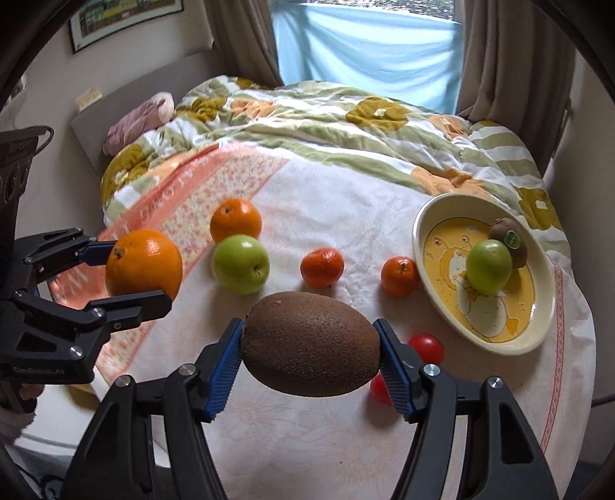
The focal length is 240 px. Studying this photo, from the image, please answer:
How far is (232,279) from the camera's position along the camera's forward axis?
0.20 metres

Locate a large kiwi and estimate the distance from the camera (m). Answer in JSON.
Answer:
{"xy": [309, 344], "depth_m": 0.086}

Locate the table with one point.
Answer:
[516,376]

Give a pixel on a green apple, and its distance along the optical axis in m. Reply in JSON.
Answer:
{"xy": [489, 266], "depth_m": 0.168}

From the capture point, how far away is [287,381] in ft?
0.28

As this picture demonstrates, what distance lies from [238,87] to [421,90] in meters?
1.07

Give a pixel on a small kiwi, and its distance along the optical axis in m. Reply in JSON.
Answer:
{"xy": [509, 240], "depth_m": 0.185}

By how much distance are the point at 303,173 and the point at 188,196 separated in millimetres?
182

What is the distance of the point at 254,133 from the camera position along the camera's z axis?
2.621 ft

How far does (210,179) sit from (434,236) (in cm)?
33.6

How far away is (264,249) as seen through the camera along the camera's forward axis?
0.21m

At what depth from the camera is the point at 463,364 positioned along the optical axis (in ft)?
0.54

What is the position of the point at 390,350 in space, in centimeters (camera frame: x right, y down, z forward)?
(3.3, 3.5, 8.7)

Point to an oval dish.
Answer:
(423, 239)

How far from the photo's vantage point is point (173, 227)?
0.947ft

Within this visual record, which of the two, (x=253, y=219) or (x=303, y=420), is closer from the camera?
(x=303, y=420)

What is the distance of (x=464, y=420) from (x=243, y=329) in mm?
200

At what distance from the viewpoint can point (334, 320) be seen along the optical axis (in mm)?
92

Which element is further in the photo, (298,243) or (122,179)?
(122,179)

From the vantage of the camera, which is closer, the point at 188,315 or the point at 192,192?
the point at 188,315

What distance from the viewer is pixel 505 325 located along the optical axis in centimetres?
17.1

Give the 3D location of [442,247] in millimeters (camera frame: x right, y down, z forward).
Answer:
(148, -17, 230)
